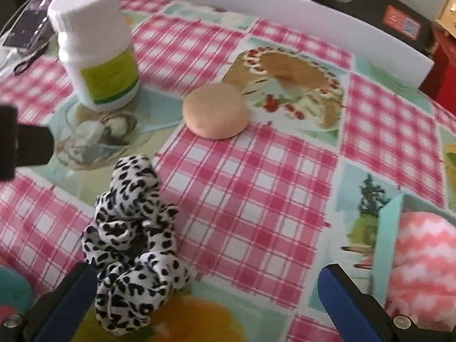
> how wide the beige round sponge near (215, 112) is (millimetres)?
Approx. 48 millimetres.
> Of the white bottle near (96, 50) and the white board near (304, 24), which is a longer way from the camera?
The white board.
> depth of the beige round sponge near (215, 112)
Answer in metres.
Approx. 0.185 metres.
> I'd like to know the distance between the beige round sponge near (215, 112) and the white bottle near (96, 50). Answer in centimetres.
Approx. 9.5 centimetres.
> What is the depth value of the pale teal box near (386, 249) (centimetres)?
Approx. 12.7 centimetres.
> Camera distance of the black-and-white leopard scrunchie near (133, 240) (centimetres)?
Approx. 13.1 centimetres.
